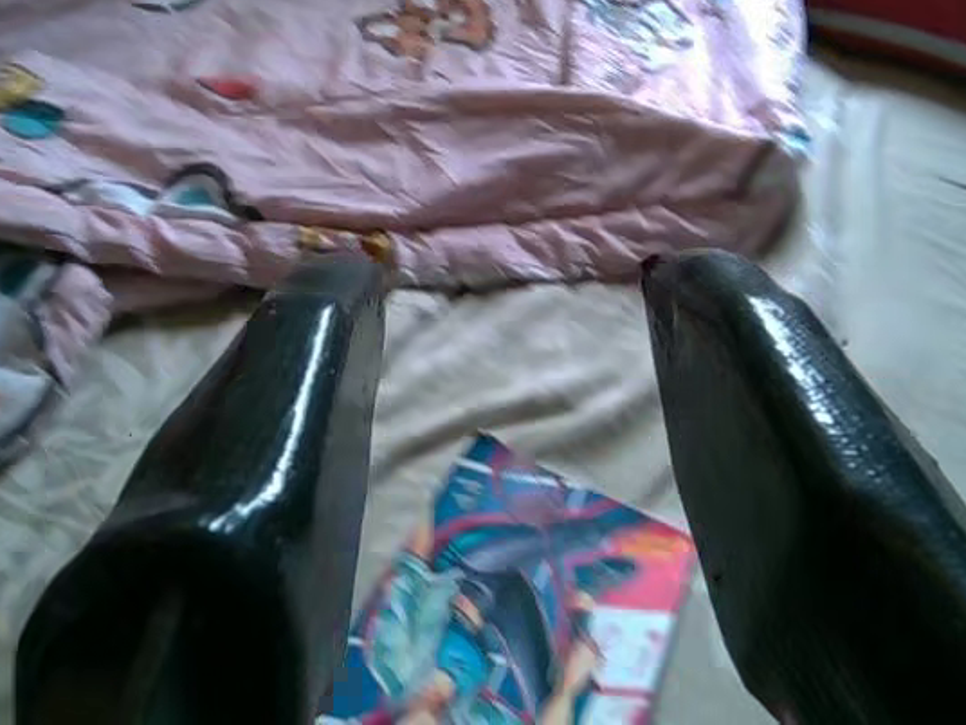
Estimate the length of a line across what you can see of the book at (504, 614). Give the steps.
Actual span ≈ 14.8 cm
Edges: (387, 574), (663, 669)
Span in the image = √((663 - 387)² + (669 - 574)²) = 292 px
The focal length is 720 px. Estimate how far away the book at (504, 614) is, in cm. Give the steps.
Depth = focal length × actual span / span in the image = 720 × 14.8 / 292 = 36.5 cm
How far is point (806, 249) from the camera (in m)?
0.63
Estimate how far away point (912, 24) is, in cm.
87.2
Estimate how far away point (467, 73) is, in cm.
77.3
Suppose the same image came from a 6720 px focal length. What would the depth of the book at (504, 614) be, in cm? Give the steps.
Depth = focal length × actual span / span in the image = 6720 × 14.8 / 292 = 340.6 cm
